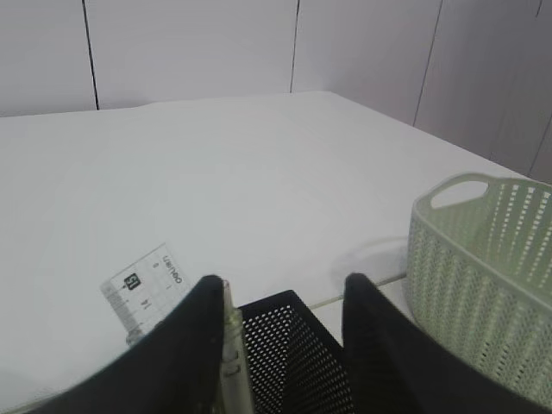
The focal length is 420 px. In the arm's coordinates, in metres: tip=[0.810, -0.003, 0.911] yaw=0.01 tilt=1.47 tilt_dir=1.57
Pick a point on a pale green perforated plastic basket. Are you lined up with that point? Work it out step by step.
Pale green perforated plastic basket: pixel (479, 284)
Spot straight below the gripper: below the picture
Gap right in the picture ≈ 0.124 m
Gap up in the picture ≈ 0.109 m
Picture right, in the arm's axes = (cos(yaw), sin(yaw)) = (cos(0.01), sin(0.01)) = (1.000, 0.010)
Picture up, in the arm's axes = (-sin(yaw), cos(yaw)) = (-0.010, 1.000)
Move = gap right × picture right + gap up × picture up = 0.124 × (1.000, 0.010) + 0.109 × (-0.010, 1.000) = (0.123, 0.110) m
Goal = tip + move = (0.810, -0.003) + (0.123, 0.110) = (0.933, 0.107) m
Distance to move = √(0.123² + 0.110²) = 0.165 m
Lined up (within 0.02 m)? 0.165 ≥ 0.02, so no
